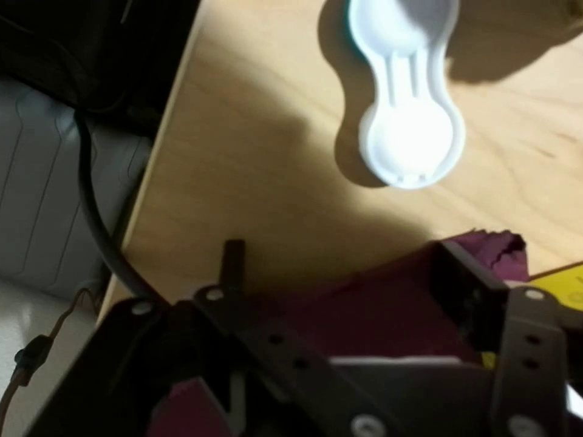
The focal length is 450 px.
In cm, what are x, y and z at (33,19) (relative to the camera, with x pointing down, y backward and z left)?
(-27.9, -59.9, 36.0)

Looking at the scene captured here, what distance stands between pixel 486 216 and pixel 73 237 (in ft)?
2.419

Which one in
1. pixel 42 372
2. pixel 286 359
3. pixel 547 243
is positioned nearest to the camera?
pixel 286 359

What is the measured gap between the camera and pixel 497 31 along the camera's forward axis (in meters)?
0.139

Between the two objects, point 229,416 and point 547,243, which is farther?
point 547,243

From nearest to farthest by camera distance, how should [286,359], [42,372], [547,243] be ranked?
1. [286,359]
2. [547,243]
3. [42,372]

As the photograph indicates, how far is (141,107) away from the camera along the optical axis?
0.680 metres

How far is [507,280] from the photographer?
16.7 cm

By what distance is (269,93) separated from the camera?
5.54 inches

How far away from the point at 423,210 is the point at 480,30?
0.059 meters

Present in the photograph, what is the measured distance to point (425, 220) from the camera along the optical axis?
6.33 inches

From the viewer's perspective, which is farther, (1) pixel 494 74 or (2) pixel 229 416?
(1) pixel 494 74

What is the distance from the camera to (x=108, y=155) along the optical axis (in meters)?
0.709

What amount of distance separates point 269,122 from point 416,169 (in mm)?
50

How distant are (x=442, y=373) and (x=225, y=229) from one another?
3.42 inches

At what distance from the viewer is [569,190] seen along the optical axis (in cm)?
16.0

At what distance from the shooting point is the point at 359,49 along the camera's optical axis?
137 millimetres

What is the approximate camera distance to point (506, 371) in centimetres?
8.7

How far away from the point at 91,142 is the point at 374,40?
2.163ft

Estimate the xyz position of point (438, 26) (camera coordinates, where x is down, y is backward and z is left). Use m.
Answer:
(-0.056, -0.132, -0.042)

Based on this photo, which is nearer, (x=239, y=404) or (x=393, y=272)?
(x=239, y=404)

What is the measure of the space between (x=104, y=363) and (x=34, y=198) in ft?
2.416

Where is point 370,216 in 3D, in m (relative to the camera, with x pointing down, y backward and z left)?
(-0.001, -0.159, -0.028)
